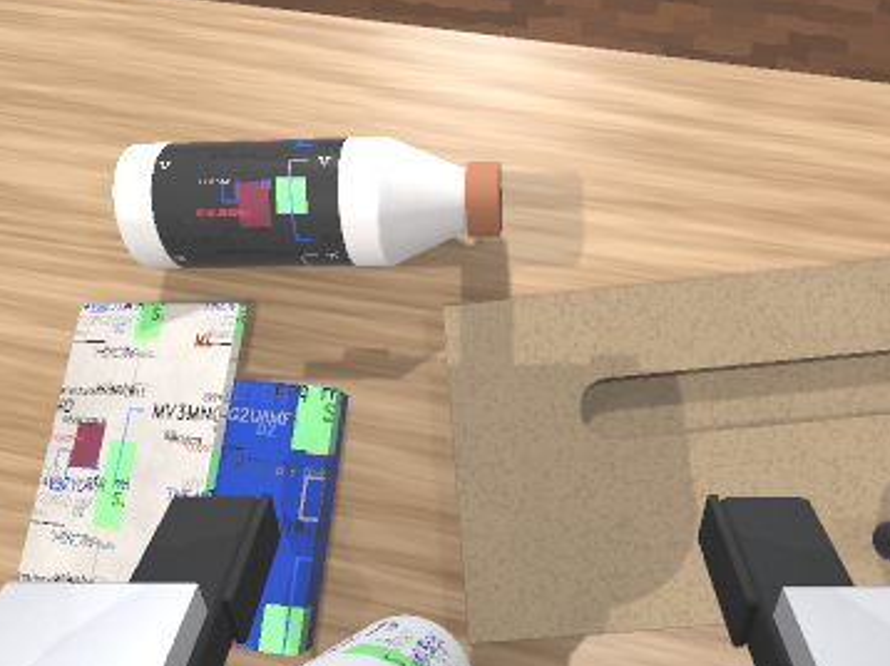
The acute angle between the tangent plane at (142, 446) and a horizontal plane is 14 deg.
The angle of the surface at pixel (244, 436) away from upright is 90 deg.
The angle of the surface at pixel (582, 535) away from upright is 90 deg.
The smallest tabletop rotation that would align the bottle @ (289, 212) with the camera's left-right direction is 1 deg.
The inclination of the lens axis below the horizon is 73 deg.
